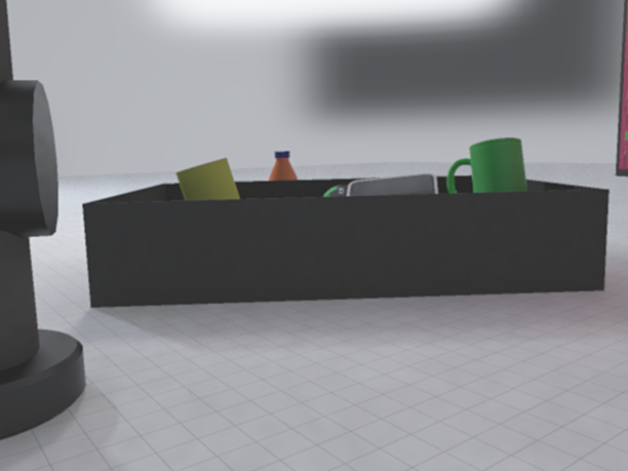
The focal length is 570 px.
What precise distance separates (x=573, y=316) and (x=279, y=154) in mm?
654

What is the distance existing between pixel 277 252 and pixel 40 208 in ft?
1.06

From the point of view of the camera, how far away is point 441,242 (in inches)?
25.87

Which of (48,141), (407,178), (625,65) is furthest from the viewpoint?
(625,65)

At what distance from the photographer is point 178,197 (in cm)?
103.1

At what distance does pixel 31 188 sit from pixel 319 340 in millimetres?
279

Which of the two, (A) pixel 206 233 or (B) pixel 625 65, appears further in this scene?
(B) pixel 625 65

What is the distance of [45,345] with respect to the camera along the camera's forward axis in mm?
422

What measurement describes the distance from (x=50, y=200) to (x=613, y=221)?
3.987ft

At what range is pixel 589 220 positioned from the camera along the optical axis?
0.66 m

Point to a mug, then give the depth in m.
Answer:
[494, 166], 0.776 m

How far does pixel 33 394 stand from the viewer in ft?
1.19

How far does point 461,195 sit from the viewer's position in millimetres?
650

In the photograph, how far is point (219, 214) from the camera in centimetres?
64.3

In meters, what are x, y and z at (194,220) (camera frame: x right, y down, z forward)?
(-0.135, -0.017, 0.643)

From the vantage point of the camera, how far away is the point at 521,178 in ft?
2.55

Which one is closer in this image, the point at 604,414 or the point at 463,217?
the point at 604,414

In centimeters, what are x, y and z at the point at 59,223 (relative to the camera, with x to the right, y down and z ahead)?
(-66.5, -3.2, 148.6)
